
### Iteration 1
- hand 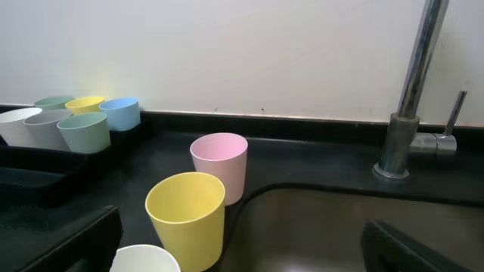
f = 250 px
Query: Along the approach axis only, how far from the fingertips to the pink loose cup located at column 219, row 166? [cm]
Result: 17.8 cm.
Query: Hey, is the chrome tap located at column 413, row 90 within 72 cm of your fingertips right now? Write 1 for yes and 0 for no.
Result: 1

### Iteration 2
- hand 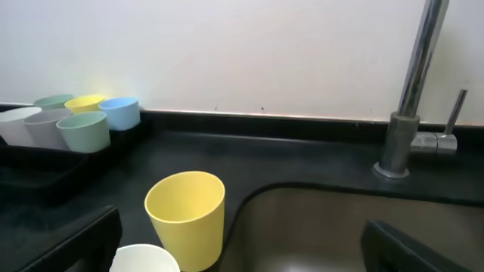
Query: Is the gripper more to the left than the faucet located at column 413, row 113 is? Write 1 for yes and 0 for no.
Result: 1

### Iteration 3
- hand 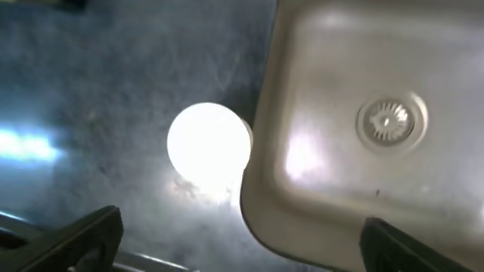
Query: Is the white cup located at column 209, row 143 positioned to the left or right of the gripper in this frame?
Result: Left.
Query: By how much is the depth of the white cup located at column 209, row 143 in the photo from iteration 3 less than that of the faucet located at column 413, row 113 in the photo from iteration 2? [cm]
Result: 13.8 cm.
